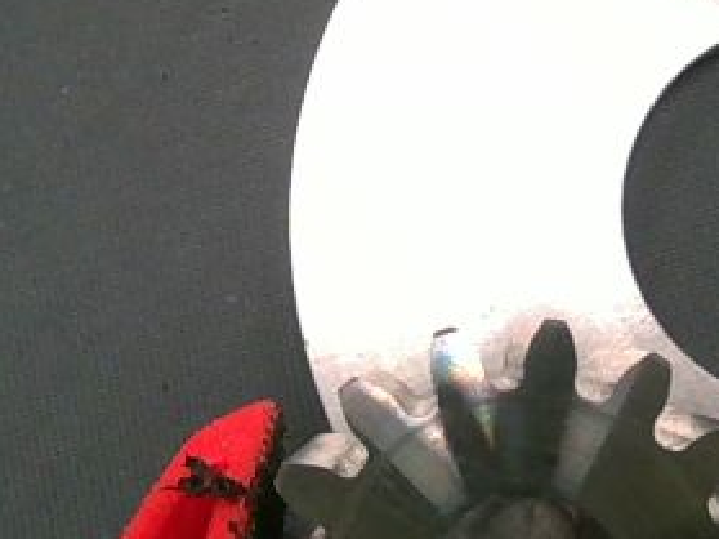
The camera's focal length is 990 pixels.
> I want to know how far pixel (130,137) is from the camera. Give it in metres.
0.136m from the camera.
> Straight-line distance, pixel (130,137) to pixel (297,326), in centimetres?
~3.4cm
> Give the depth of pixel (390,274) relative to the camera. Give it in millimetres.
Maybe 130mm.
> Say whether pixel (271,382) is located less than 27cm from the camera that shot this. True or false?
True
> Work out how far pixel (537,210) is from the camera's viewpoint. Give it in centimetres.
It's roughly 12.9cm from the lens.
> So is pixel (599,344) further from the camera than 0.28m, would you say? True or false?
False
